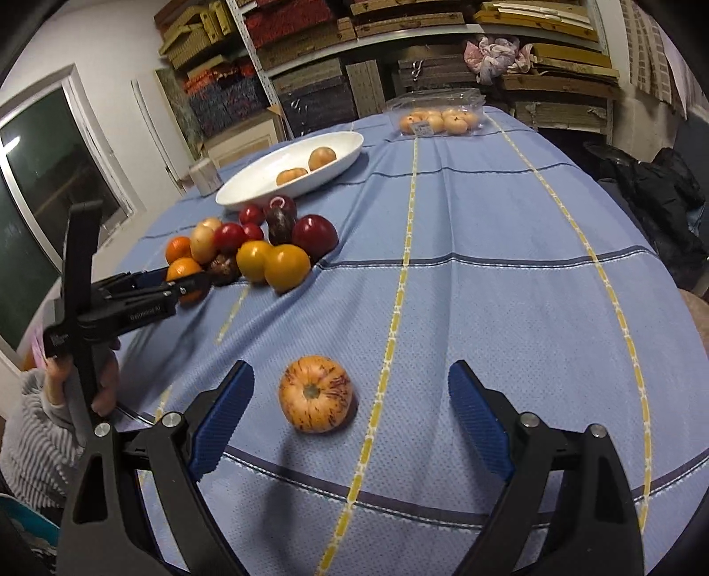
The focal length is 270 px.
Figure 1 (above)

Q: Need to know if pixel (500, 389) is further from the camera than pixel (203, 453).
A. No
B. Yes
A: B.
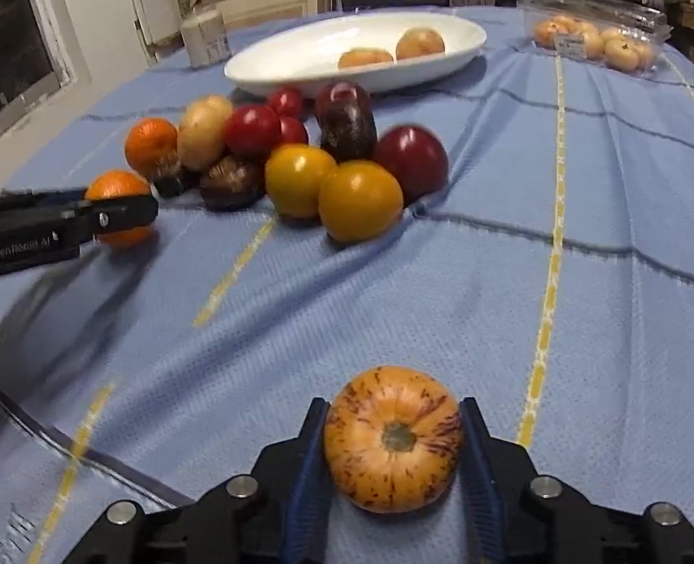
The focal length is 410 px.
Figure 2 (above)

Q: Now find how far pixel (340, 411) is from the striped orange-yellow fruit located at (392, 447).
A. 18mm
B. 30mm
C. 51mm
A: A.
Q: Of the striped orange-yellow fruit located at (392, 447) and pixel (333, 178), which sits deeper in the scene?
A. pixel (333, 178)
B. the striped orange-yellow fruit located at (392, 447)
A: A.
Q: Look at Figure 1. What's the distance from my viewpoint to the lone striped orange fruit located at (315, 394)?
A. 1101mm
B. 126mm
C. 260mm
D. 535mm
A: B.
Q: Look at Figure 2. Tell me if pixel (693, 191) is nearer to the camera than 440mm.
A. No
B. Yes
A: B.
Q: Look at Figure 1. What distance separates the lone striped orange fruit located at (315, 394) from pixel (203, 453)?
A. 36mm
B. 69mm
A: B.
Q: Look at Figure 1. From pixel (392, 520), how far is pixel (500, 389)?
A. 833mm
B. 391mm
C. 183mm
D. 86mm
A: D.
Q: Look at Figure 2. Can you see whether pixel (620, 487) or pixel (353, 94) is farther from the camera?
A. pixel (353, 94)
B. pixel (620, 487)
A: A.
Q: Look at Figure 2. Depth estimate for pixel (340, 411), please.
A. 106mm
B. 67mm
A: A.
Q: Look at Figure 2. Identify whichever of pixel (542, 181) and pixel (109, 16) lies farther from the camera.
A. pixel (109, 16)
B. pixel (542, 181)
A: A.
